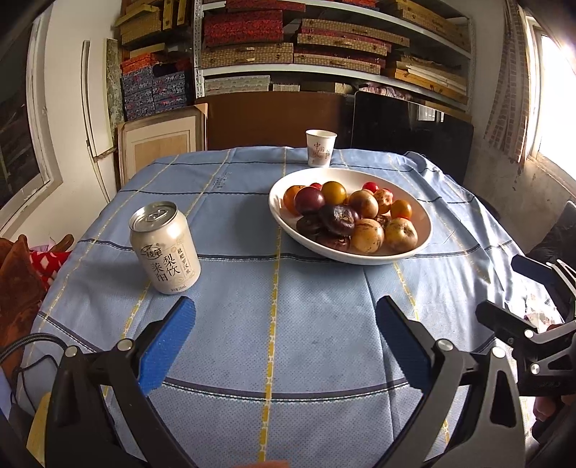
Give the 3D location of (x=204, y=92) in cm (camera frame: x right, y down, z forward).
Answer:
(-48.7, -87.9, 107.2)

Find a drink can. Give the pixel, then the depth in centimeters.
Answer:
[165, 248], 18.4 centimeters

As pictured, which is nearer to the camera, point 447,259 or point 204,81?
point 447,259

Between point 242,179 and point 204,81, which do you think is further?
point 204,81

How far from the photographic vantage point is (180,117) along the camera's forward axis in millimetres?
1066

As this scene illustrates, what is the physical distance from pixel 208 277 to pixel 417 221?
1.040 ft

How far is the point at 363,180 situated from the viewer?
0.410 meters

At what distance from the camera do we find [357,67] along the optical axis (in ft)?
3.167

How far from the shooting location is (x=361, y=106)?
1035 mm

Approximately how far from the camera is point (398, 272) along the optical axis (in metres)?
0.256

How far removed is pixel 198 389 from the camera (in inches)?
5.76

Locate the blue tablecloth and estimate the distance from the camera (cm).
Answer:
(274, 324), 20.3 cm

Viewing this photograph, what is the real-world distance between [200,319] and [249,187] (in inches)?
11.18

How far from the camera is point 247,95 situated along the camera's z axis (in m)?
1.082

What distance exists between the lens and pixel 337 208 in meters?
0.255

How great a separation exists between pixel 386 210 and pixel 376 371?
0.810 feet

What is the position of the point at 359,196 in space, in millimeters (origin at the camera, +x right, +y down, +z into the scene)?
(100, -55, 282)

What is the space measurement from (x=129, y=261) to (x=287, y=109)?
119.0cm

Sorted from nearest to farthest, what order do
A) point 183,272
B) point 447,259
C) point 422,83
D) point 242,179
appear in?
1. point 183,272
2. point 447,259
3. point 242,179
4. point 422,83
